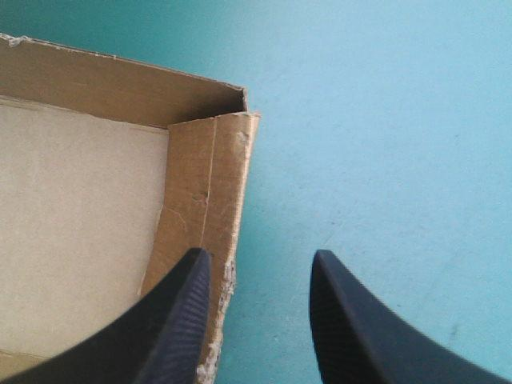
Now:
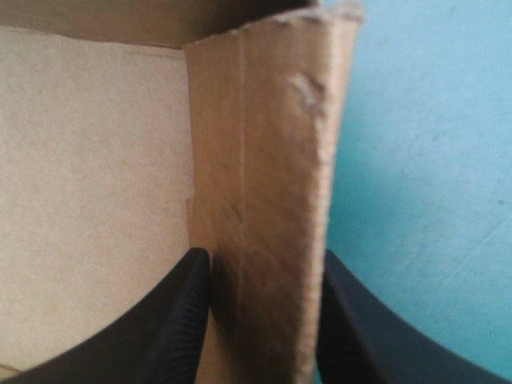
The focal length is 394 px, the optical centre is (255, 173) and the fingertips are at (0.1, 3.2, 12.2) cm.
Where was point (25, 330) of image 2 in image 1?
[18, 317]
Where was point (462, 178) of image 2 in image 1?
[313, 209]
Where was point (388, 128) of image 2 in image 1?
[276, 181]
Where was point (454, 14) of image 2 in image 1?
[310, 125]
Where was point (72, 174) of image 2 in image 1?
[81, 200]
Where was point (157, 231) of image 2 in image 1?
[135, 239]
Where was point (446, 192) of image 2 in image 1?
[305, 217]
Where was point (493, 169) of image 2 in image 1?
[328, 204]
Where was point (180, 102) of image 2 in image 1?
[161, 159]
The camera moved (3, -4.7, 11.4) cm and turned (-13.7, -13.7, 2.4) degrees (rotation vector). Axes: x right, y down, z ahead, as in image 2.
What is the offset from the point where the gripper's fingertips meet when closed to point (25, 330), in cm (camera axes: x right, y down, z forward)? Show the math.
Match in image 1: (18, 317)
Lens distortion: small
With the camera's turn undone = (18, 317) rotated by (13.7, 13.7, -2.4) degrees = (144, 214)
Shift in x = 144 - 25 = 119 px
Pixels from centre = 144 - 255 = -111 px
Depth = (focal length · move right - pixels from centre · move ahead) / shift = (394 · 3 - (-111) · 11.4) / 119 = (1182 - (-1265.4)) / 119 = 2447.4 / 119 = 20.6 cm
Right of the camera ≈ -11.9 cm
Down from the camera ≈ 8.1 cm
Offset = (right, down, depth) - fingertips = (-11.9, 8.1, 20.6) - (0.1, 3.2, 12.2) = (-12.0, 4.9, 8.4) cm
Between the fingers? no
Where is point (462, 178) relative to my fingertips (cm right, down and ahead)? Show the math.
Match in image 1: (313, 209)
Lens distortion: small
With the camera's turn undone = (313, 209) rotated by (13.7, 13.7, -2.4) degrees = (416, 108)
Shift in y = 108 - 178 = -70 px
Pixels from centre = 108 - 173 = -65 px
Depth = (focal length · move down - pixels from centre · move ahead) / shift = (394 · (-4.7) - (-65) · 11.4) / (-70) = (-1851.8 - (-741)) / (-70) = -1110.8 / (-70) = 15.9 cm
Right of the camera ≈ 8.2 cm
Down from the camera ≈ 0.2 cm
Offset = (right, down, depth) - fingertips = (8.2, 0.2, 15.9) - (0.1, 3.2, 12.2) = (8.1, -3.0, 3.7) cm
Between the fingers? no
